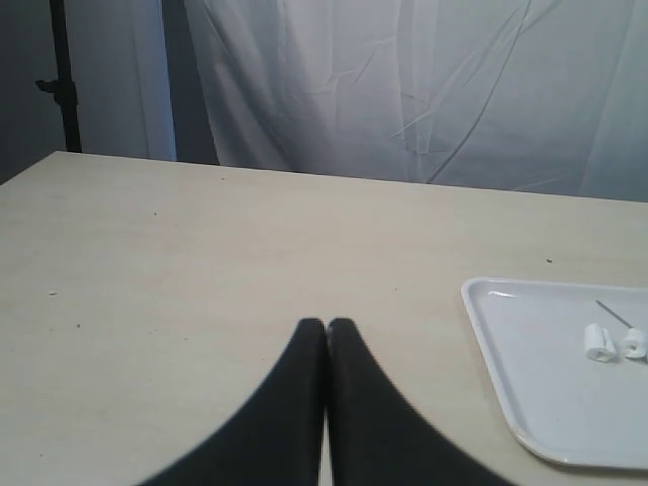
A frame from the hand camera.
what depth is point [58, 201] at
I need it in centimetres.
58.0 centimetres.

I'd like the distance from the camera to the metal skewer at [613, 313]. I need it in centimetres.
45.3 centimetres.

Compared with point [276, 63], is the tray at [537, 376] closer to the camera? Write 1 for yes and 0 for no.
1

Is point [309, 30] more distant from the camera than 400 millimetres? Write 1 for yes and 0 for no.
1

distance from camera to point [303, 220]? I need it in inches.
22.9 inches.

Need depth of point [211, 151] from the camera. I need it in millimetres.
1011 millimetres.

